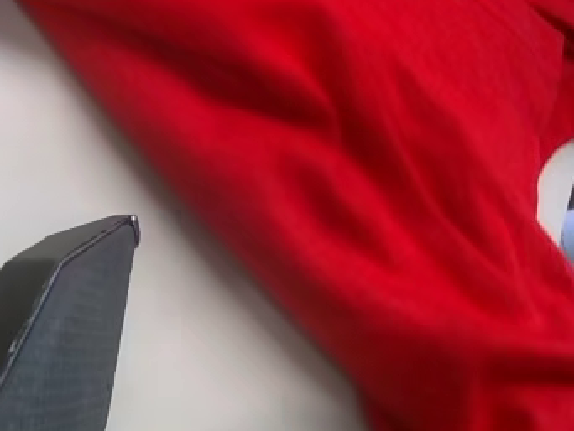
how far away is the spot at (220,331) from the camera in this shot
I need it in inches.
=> 4.5 inches.
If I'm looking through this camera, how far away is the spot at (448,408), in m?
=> 0.125 metres.
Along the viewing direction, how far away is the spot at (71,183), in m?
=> 0.102 metres.
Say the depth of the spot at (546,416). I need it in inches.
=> 5.2 inches.
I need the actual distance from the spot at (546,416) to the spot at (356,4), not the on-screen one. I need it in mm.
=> 94 millimetres.
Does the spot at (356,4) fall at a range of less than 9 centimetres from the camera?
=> Nope.
